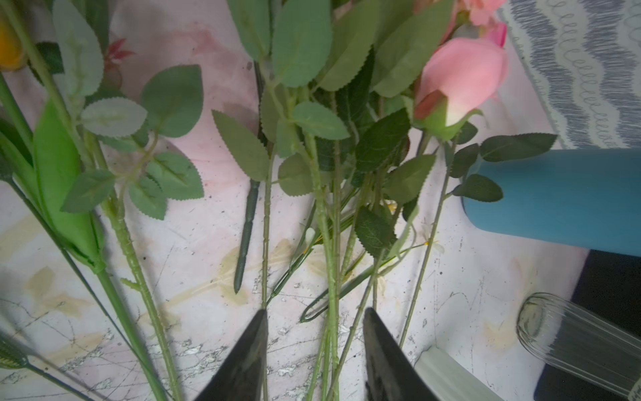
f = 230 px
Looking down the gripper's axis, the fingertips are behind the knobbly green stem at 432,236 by 15.7 cm.
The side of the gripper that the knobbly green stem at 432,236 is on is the right.
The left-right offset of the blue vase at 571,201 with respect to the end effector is 22.9 cm right.
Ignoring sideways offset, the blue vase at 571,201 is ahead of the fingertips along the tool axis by 11.5 cm.
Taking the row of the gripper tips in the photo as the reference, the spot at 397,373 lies below it.
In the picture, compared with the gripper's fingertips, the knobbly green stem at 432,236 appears higher.
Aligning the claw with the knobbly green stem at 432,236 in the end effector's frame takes 14.0 cm right and 7.4 cm down.
